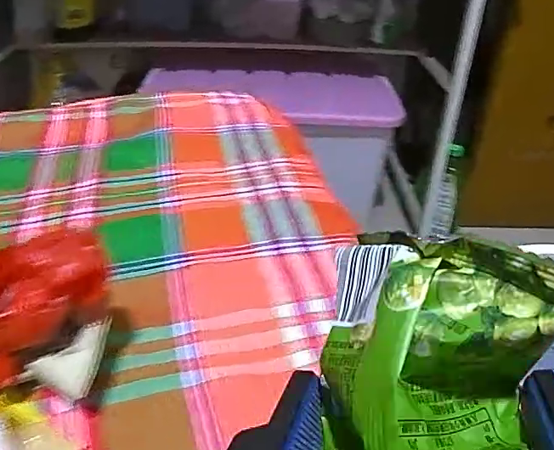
Along the camera's viewing axis, the spot at column 188, row 390 is 22.4cm out.
The camera is separated from the spot at column 437, row 273 by 10.0cm.
The spot at column 437, row 273 lies at a distance from the spot at column 81, row 60 of about 130.3cm.
The spot at column 81, row 60 sits 121.0cm from the camera.
In the depth comparison of the spot at column 14, row 24 and the spot at column 345, row 224, the closer one is the spot at column 345, row 224.
